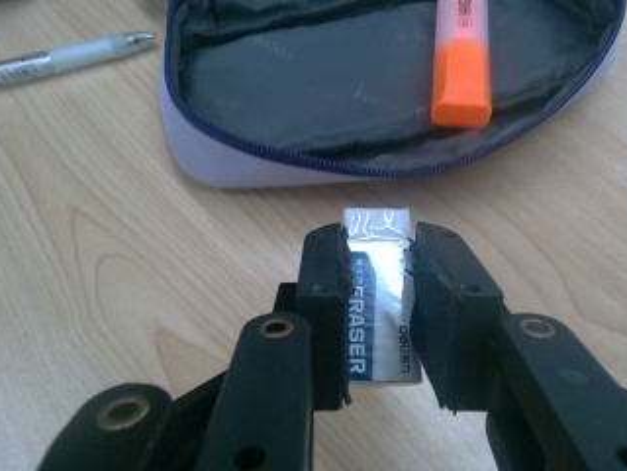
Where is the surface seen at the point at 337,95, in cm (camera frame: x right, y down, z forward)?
(1.2, -6.7, 20.3)

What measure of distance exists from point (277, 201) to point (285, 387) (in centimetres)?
13.3

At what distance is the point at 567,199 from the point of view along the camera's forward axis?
17.7cm

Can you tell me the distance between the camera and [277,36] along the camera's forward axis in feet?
0.739

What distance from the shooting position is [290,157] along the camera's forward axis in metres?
0.153

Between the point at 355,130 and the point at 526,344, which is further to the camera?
the point at 355,130

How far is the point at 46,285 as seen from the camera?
175mm

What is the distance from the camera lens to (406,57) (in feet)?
0.693

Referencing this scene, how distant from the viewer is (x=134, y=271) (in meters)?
0.175

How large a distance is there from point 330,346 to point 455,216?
0.118m

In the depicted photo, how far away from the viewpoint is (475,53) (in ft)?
0.594

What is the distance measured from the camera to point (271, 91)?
205mm

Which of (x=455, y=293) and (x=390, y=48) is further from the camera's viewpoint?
(x=390, y=48)

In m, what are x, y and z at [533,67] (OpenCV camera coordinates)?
(0.104, -0.080, 0.194)

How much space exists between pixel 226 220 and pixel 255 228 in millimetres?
13

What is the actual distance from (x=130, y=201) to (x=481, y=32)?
0.175 m

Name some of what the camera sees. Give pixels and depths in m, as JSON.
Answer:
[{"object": "open grey pencil case", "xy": [369, 89], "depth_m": 0.204}, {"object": "white pen", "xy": [34, 65], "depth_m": 0.226}, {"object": "orange highlighter", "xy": [461, 73], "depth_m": 0.175}]

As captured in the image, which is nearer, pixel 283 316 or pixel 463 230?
pixel 283 316
